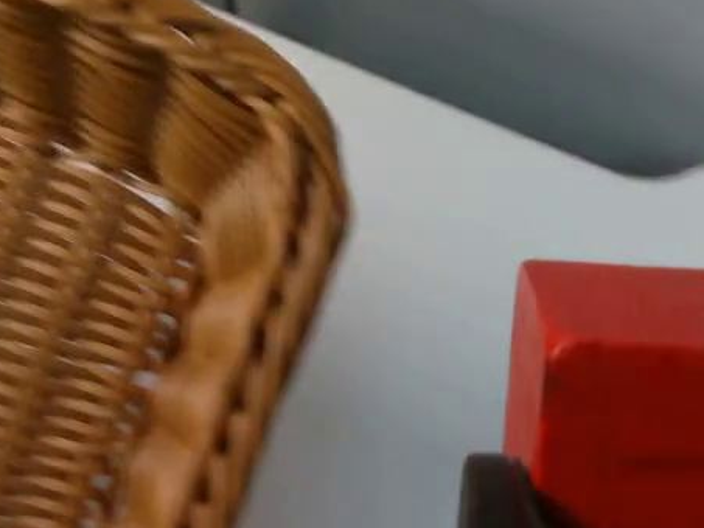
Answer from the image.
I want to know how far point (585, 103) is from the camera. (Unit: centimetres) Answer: 51 cm.
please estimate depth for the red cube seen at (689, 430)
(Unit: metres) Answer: 0.11 m.
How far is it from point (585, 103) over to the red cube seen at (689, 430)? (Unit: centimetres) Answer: 43 cm.
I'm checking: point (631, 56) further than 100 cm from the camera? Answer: No.
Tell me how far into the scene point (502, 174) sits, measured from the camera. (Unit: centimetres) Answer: 47 cm.
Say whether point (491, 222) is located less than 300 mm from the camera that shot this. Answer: No.
